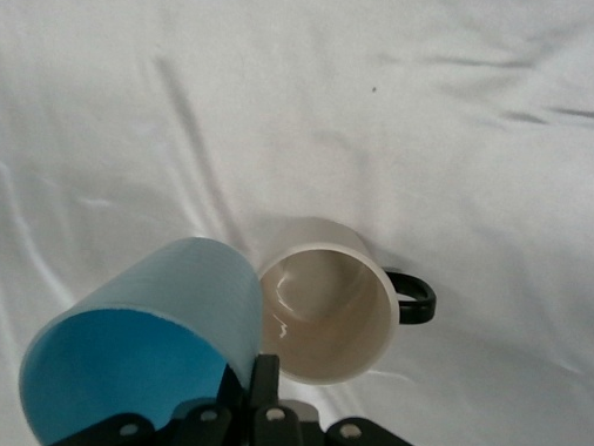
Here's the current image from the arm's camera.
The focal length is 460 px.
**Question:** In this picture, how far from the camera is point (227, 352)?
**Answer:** I'd estimate 5.1 inches.

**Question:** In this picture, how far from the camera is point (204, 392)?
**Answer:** I'd estimate 7.6 inches.

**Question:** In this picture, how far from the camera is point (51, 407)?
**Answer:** I'd estimate 5.7 inches.

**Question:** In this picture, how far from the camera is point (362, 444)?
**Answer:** I'd estimate 4.2 inches.

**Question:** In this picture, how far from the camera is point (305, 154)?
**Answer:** I'd estimate 13.3 inches.

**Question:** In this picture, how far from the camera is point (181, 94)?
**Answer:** I'd estimate 13.0 inches.

